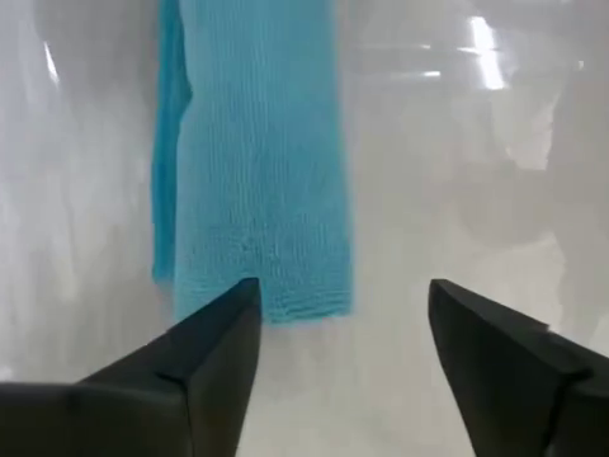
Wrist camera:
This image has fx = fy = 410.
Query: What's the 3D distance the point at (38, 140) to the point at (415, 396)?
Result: 17.6 centimeters
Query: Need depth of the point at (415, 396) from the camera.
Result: 17.5 centimeters
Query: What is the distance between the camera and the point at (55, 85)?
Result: 14.8 centimeters
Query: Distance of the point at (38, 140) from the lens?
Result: 14.3 centimeters
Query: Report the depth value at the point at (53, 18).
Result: 15.3 centimeters
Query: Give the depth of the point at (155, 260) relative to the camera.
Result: 15.0 centimeters
